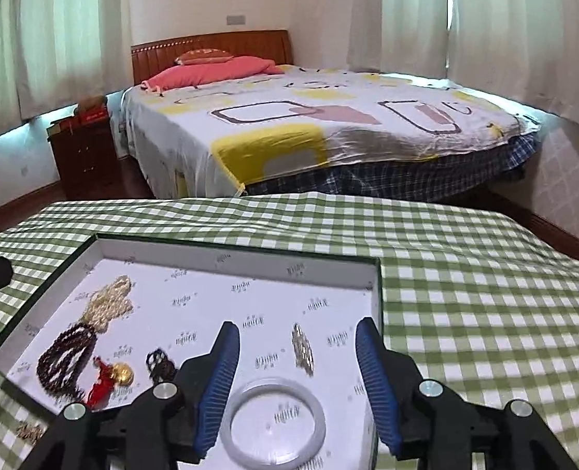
Comparing how far the point at (x=525, y=80) and the point at (x=48, y=78) are from the camera, the farther is the point at (x=48, y=78).
The estimated depth of the point at (x=121, y=70) from the camera is 1.86 m.
Between the point at (x=502, y=246) and the point at (x=35, y=167), the nearer to the camera turns out to be the point at (x=502, y=246).
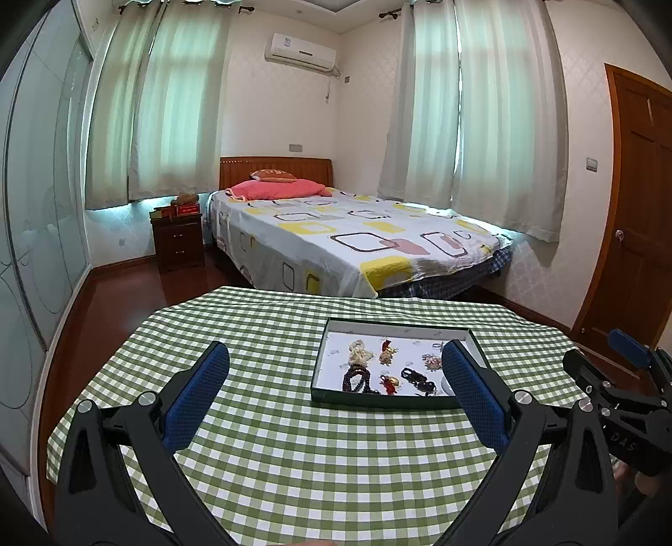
Comparing how far the point at (x=124, y=268) and the point at (x=417, y=239) are from the camera, the farther is the point at (x=124, y=268).
The estimated depth of the point at (x=248, y=318) from the camera is 0.59 m.
Between the point at (x=314, y=220) and the point at (x=503, y=311), the nearer to the camera turns out to be the point at (x=503, y=311).
